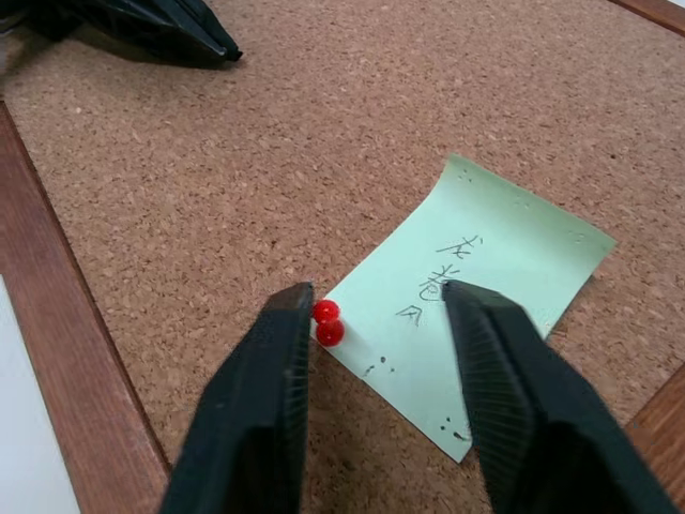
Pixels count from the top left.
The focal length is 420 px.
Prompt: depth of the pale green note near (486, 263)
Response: About 11.9 centimetres.

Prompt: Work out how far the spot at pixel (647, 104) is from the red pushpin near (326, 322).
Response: About 15.5 centimetres.

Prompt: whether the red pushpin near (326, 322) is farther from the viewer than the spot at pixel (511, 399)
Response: Yes.

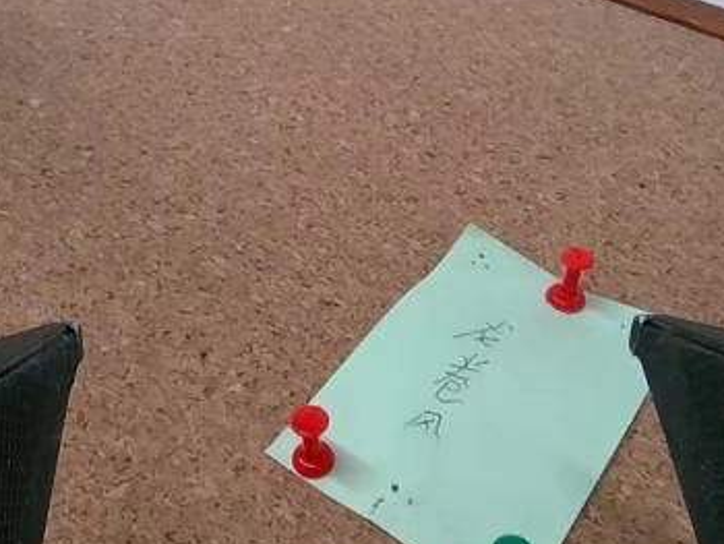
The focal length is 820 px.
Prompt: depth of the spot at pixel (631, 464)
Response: About 15.1 centimetres.

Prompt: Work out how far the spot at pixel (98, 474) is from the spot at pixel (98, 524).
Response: About 1.0 centimetres.

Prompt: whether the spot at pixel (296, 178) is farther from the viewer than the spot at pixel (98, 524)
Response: Yes.

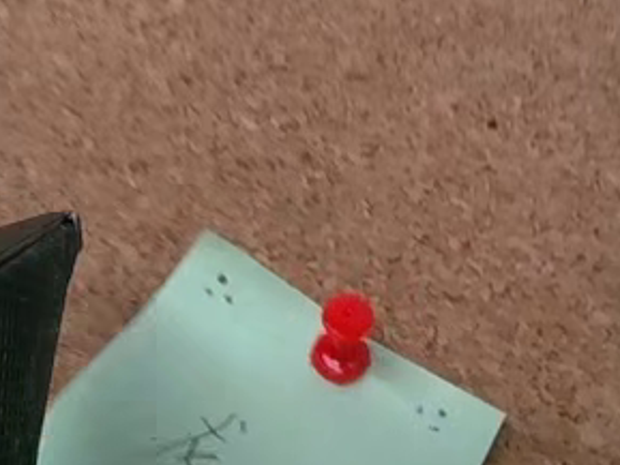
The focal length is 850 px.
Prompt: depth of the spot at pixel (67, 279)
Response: About 10.1 centimetres.

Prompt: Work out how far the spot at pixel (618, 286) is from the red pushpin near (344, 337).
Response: About 4.6 centimetres.

